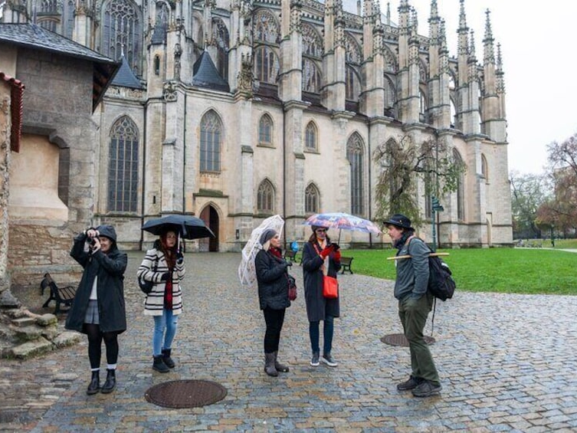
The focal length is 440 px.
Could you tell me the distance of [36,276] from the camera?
1104cm

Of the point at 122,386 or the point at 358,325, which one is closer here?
the point at 122,386

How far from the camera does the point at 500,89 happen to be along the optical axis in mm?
49005

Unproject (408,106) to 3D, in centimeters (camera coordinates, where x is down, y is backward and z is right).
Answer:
(-1017, -4123, 1101)

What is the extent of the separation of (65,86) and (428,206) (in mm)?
36571

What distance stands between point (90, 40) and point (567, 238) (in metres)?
78.1

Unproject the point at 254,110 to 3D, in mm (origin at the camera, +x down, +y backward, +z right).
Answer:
(-7949, -33320, -2598)

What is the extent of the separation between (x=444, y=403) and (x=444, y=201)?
40.3m

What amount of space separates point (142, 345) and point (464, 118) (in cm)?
4641

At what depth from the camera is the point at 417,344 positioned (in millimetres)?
4735

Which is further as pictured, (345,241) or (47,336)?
(345,241)

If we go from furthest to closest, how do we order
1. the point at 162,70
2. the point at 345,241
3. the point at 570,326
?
the point at 345,241 → the point at 162,70 → the point at 570,326

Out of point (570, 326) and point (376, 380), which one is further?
point (570, 326)

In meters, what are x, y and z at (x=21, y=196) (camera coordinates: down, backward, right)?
(-0.50, -11.08, -6.75)

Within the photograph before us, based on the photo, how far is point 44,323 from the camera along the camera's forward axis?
655 cm

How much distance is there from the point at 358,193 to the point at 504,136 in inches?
824

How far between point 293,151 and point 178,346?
92.4 ft

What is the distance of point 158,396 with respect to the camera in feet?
14.6

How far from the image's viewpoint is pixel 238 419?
12.9 ft

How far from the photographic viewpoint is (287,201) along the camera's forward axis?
1343 inches

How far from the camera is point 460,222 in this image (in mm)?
44445

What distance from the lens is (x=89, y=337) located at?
181 inches

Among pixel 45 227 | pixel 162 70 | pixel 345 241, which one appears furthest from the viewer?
pixel 345 241
